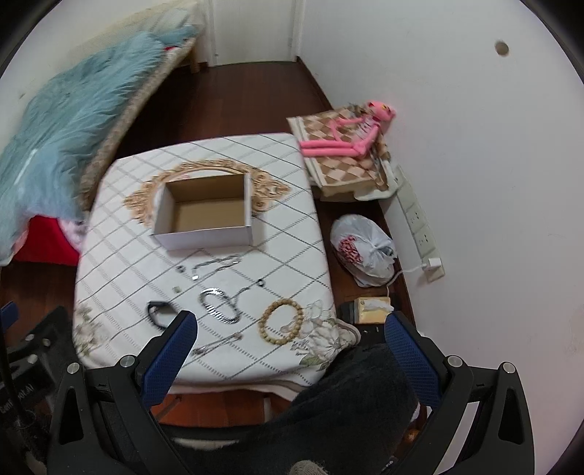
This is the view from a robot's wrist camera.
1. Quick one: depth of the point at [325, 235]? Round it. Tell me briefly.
In this image, the depth of the point at [325, 235] is roughly 93 centimeters.
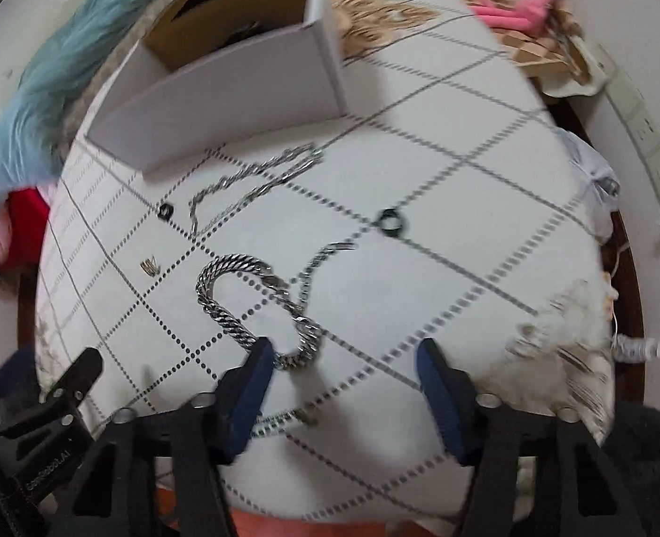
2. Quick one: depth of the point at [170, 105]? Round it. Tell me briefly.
In this image, the depth of the point at [170, 105] is roughly 13 centimeters.
